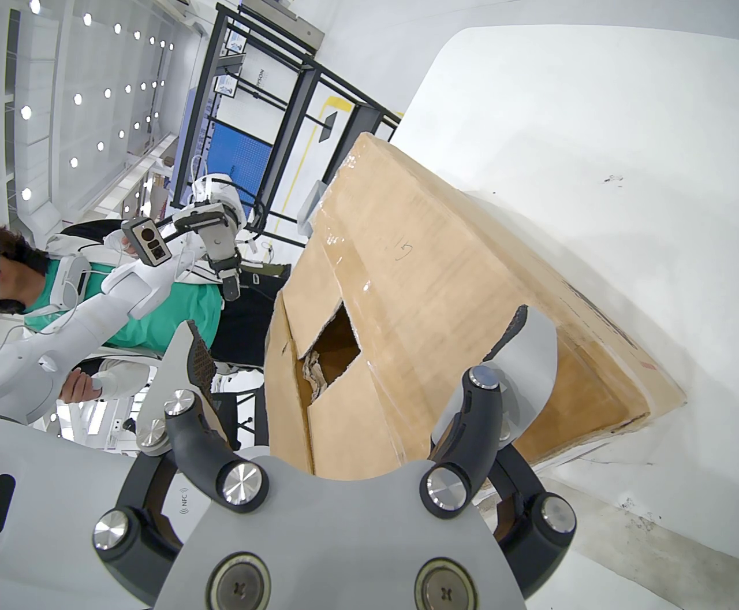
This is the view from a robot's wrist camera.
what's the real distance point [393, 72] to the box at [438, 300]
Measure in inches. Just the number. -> 97
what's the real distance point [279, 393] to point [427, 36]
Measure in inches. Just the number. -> 93
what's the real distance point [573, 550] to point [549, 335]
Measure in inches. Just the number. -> 10
